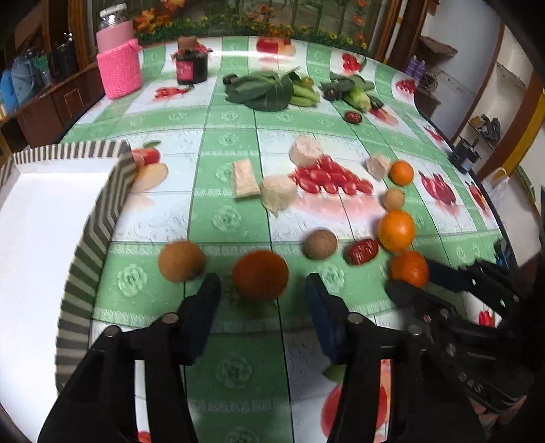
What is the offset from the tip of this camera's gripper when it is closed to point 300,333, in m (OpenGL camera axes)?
(0.024, -0.031, 0.017)

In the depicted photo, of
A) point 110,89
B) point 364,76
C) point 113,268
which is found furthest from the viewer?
point 364,76

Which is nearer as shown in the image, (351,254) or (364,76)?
(351,254)

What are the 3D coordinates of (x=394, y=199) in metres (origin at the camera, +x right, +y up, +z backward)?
(0.122, 0.022, -0.166)

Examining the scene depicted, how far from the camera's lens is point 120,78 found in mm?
232

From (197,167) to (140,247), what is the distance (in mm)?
87

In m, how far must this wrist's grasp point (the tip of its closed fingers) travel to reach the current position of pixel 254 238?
0.03

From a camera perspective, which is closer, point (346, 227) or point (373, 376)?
point (373, 376)

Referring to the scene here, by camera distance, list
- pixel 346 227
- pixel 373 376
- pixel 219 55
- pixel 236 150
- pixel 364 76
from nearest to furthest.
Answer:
pixel 373 376
pixel 346 227
pixel 236 150
pixel 219 55
pixel 364 76

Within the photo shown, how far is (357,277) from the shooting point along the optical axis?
13.8cm

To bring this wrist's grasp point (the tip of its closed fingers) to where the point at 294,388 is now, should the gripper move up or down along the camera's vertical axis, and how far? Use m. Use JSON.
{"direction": "down", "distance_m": 0.060}

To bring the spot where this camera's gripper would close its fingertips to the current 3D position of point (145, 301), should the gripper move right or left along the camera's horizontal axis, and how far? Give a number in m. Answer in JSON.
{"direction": "left", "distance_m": 0.073}

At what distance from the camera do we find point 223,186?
0.17 m

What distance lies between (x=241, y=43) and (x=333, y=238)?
0.47 metres

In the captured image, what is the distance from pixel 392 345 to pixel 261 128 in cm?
23.0

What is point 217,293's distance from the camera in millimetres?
106

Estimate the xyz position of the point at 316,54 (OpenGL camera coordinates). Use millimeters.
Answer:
(128, 396, -362)

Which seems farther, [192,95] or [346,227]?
[192,95]

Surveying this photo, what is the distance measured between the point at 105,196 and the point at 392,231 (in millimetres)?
207

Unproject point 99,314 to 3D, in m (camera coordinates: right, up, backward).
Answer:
(-0.109, -0.060, -0.099)

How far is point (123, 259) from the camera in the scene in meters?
0.12

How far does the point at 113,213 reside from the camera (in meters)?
0.13

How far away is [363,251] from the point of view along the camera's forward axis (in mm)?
135

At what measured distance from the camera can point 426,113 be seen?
39.1cm

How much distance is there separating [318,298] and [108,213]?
0.482 ft

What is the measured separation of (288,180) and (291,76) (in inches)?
8.80

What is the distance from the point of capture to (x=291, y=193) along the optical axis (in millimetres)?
155
